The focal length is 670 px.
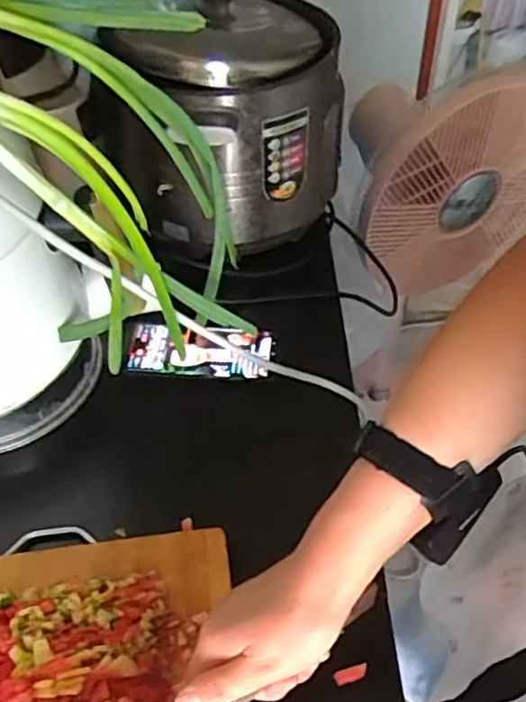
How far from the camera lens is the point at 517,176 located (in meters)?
1.142

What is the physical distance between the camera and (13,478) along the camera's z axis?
697 millimetres

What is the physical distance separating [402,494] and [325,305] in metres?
0.468

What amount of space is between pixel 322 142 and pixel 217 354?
0.908ft

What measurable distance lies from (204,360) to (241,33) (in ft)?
1.175

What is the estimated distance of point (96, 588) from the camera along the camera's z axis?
0.510m

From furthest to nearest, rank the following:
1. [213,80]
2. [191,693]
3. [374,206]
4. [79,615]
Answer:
[374,206] → [213,80] → [79,615] → [191,693]

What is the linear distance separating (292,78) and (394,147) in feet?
0.997

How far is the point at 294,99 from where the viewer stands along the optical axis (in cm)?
74.1

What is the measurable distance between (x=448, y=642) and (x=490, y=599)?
4.04 inches

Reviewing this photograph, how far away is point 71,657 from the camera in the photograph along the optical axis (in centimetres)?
45.5

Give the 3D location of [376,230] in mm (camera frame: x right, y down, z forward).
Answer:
(176, -176, 1040)

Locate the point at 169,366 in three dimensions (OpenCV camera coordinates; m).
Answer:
(-0.099, 0.021, 0.725)

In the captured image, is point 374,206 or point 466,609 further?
point 374,206

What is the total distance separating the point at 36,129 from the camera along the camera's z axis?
1.432 ft

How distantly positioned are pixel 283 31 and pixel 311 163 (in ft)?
0.520

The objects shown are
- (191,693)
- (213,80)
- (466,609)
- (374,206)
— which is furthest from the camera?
(374,206)

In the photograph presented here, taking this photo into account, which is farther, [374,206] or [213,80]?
[374,206]

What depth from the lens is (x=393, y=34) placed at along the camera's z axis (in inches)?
62.14

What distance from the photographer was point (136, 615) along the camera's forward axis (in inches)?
19.25

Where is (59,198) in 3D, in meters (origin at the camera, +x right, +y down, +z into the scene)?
(-0.134, -0.097, 0.467)

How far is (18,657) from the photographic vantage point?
1.490 feet
